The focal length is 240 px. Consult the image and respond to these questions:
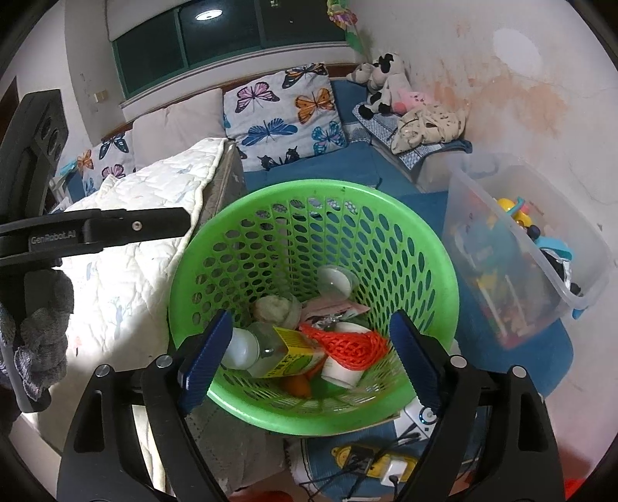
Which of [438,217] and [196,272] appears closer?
[196,272]

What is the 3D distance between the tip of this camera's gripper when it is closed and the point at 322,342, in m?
0.165

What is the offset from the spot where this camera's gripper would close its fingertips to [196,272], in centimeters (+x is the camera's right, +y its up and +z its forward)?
(-11.8, 1.2, 9.4)

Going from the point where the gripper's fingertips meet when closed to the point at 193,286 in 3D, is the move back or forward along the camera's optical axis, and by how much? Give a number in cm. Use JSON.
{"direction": "forward", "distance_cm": 8.5}

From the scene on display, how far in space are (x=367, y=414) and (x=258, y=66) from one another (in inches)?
81.89

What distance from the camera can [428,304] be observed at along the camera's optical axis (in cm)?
20.9

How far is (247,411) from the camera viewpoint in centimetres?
12.7

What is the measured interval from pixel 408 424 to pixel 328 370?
0.686ft

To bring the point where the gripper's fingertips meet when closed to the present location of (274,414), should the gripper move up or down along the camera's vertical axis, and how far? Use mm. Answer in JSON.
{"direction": "down", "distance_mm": 72}

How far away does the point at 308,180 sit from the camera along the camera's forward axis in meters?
0.293

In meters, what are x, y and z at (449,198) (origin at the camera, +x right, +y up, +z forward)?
(0.335, 0.123, 0.501)

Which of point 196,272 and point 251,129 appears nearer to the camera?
point 196,272

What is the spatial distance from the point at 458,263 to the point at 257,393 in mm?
537

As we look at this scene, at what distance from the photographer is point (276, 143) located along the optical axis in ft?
3.449

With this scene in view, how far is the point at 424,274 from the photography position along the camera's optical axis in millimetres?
230

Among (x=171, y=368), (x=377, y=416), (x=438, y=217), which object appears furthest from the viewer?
(x=438, y=217)

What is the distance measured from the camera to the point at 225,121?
1.008 meters

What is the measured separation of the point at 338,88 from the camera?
1.059 meters

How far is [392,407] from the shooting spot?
0.127 metres

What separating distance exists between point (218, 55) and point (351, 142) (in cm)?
144.6

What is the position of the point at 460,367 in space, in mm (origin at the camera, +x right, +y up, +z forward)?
(53, -42, 65)

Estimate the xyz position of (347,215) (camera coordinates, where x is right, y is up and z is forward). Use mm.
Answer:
(48, 44, 306)

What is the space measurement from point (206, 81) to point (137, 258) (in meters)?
1.908

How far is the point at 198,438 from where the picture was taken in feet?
0.430

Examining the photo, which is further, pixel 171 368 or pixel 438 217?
pixel 438 217

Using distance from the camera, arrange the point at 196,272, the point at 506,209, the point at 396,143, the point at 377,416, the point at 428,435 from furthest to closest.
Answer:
the point at 396,143
the point at 506,209
the point at 428,435
the point at 196,272
the point at 377,416

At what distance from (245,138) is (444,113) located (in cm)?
89.9
